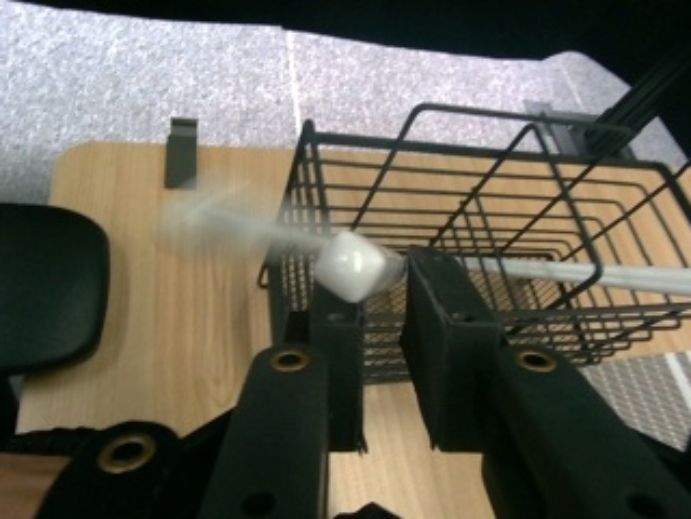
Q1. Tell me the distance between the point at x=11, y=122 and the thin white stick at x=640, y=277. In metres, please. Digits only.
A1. 1.211

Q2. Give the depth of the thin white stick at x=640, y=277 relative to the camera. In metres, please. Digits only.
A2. 0.224

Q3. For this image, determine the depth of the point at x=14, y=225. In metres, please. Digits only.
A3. 0.247

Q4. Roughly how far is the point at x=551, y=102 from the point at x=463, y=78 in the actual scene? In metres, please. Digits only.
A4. 0.328

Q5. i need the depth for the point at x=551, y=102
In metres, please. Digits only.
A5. 1.579

